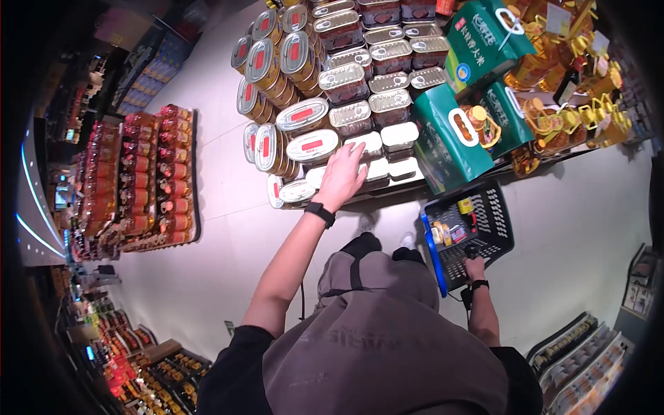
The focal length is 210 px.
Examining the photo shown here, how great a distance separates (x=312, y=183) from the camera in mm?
624

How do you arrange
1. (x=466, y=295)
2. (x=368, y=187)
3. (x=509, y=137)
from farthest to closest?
(x=368, y=187)
(x=466, y=295)
(x=509, y=137)

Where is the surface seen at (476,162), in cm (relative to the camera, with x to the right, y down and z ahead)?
(31.3, -9.8, 41.7)

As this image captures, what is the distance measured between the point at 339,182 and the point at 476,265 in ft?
1.730

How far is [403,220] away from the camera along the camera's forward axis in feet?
4.514

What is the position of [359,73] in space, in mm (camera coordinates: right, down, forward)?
(36, -273, 379)

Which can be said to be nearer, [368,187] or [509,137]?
[509,137]

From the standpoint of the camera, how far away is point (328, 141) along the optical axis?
0.545 meters

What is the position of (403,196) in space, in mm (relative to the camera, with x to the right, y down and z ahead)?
(407, -56, 1377)

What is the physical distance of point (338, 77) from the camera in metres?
0.389

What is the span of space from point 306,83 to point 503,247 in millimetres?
1127

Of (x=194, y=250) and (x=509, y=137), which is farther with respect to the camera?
(x=194, y=250)

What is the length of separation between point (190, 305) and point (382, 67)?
2.909 m

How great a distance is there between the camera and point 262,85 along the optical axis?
38.6 centimetres

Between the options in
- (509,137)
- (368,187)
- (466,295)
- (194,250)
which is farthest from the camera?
(194,250)

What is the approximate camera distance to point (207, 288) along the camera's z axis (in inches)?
71.25

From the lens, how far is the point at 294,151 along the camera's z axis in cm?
55.1

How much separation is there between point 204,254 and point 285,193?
168.4 centimetres

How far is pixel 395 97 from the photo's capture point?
0.439 meters

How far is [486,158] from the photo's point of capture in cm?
41.4

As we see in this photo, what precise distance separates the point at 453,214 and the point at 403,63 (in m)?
1.117

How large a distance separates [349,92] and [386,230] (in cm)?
106.8
